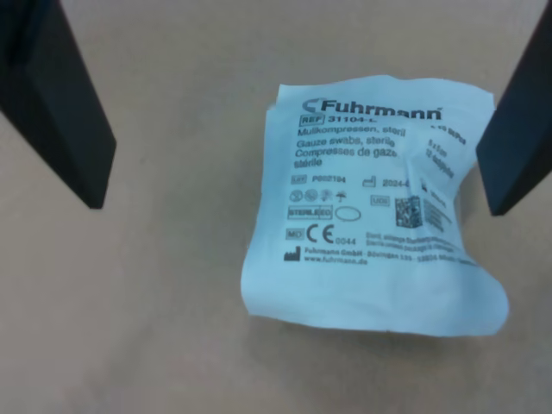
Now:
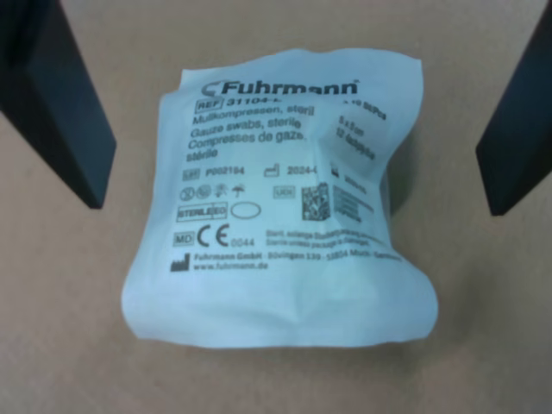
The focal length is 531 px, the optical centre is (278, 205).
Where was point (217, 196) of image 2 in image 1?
[323, 200]
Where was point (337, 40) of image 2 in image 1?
[410, 64]
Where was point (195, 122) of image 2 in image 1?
[300, 134]
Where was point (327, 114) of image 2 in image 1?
[418, 136]
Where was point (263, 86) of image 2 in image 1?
[357, 107]
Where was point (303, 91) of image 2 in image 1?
[392, 114]
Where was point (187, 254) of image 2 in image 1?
[298, 247]
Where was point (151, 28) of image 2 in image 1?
[244, 42]
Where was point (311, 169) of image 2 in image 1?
[403, 183]
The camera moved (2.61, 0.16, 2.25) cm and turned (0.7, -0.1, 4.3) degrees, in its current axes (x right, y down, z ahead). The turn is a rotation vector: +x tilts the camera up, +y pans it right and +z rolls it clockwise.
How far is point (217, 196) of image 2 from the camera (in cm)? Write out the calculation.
Match in image 1: (323, 200)
Lens distortion: small
Corrected for the turn = (323, 200) rotated by (-0.7, 0.1, -4.3) degrees = (324, 203)
Parallax in x = 324 - 217 = 107 px
Pixels from centre = 324 - 278 = 46 px
Depth = (focal length * move right - pixels from centre * move ahead) / parallax = (531 * 2.61 - 46 * 2.25) / 107 = (1385.91 - 103.5) / 107 = 1282.41 / 107 = 12.0 cm
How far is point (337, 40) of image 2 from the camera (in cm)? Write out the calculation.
Match in image 1: (410, 64)
Lens distortion: small
Corrected for the turn = (410, 64) rotated by (-0.7, 0.1, -4.3) degrees = (400, 61)
Parallax in x = 400 - 337 = 63 px
Pixels from centre = 400 - 278 = 122 px
Depth = (focal length * move right - pixels from centre * move ahead) / parallax = (531 * 2.61 - 122 * 2.25) / 63 = (1385.91 - 274.5) / 63 = 1111.41 / 63 = 17.6 cm
